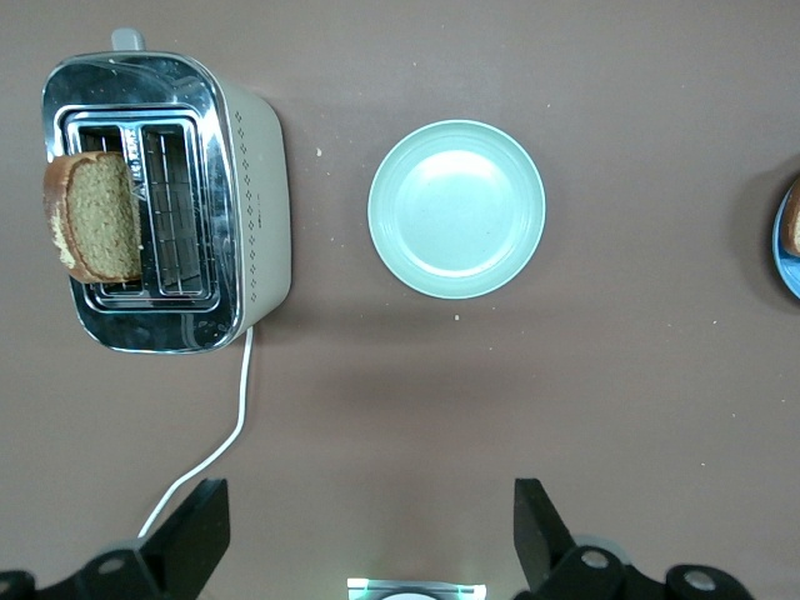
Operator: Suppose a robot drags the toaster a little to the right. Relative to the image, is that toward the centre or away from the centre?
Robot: toward the centre
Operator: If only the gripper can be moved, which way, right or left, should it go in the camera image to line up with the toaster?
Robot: left
